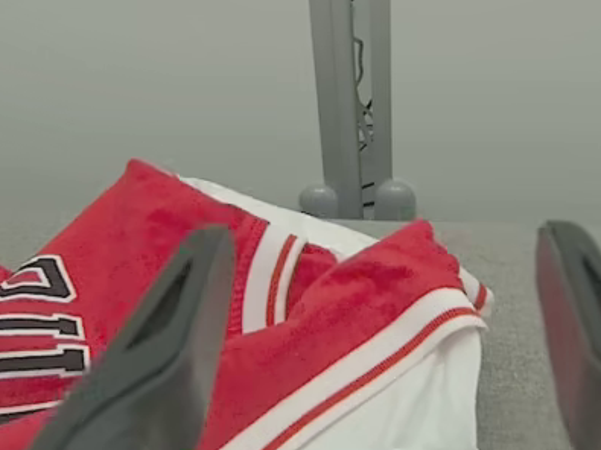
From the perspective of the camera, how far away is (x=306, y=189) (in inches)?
28.06

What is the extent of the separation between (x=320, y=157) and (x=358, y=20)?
13.2 centimetres

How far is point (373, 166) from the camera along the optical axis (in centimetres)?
69.9

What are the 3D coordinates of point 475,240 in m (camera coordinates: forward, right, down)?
(0.394, 0.093, 0.008)

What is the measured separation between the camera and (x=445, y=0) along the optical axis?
0.612 metres

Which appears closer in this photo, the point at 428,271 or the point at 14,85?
the point at 428,271

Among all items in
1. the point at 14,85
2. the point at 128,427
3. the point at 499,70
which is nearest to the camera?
the point at 128,427

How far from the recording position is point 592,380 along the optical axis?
8.1 centimetres

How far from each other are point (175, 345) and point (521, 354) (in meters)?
0.241

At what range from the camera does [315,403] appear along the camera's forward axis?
9.65 inches

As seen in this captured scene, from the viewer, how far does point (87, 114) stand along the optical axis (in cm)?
71.8

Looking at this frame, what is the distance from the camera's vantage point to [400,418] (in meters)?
0.234

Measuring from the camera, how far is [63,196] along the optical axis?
768mm

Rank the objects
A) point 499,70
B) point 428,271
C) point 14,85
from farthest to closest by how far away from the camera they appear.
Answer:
1. point 14,85
2. point 499,70
3. point 428,271

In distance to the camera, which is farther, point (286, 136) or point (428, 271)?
point (286, 136)

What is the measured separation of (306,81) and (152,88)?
5.61 inches

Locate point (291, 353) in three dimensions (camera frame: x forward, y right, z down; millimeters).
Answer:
(252, -3, 42)

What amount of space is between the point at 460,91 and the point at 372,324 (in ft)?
1.433

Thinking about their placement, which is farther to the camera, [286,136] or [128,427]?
[286,136]

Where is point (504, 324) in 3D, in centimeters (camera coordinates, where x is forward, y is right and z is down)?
(32.1, 8.8, 4.3)

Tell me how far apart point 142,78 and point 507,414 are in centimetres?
51.3

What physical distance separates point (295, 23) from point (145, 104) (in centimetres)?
16.4

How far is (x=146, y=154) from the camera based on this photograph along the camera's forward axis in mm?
725
